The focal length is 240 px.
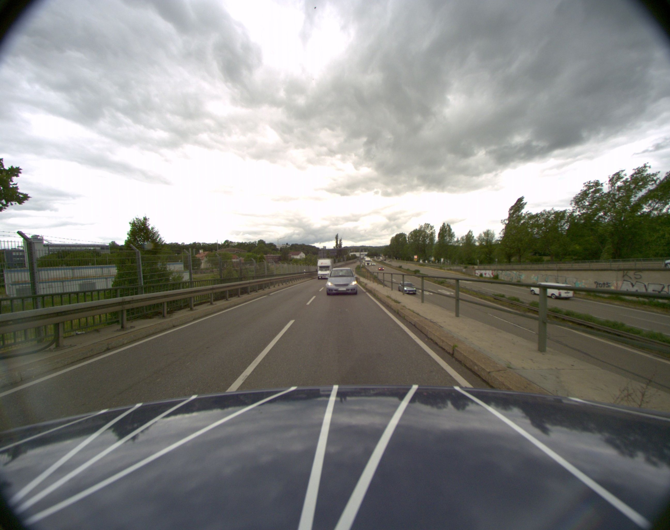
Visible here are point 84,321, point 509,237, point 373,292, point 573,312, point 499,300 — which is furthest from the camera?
point 509,237

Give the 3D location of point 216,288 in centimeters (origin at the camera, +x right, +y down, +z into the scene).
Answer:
(-506, 87, 995)

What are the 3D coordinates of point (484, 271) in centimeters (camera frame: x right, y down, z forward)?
(3641, 100, 5766)

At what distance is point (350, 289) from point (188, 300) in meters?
7.97

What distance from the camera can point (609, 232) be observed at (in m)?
40.1

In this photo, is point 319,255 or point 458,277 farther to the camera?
point 319,255

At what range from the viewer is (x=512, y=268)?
185ft

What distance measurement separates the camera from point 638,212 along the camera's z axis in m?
39.3

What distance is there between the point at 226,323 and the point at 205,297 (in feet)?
12.9

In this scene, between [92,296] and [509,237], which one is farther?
[509,237]

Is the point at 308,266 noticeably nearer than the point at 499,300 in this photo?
No

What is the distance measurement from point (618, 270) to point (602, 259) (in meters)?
15.9

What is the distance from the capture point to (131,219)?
32.8 feet

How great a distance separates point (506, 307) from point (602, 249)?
37.1m

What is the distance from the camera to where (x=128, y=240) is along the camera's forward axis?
1043cm

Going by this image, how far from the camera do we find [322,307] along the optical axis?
9.91 meters

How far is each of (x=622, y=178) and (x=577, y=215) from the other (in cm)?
889

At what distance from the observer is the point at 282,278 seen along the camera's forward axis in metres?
20.8

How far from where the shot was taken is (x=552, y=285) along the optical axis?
31.8 m

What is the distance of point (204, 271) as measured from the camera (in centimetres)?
1082

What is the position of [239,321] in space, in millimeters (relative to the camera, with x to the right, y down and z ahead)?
(-3189, 1758, 7736)

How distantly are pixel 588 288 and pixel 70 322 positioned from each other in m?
49.1

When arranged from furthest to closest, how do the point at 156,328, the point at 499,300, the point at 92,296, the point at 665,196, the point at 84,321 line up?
the point at 665,196 > the point at 499,300 > the point at 156,328 > the point at 92,296 > the point at 84,321
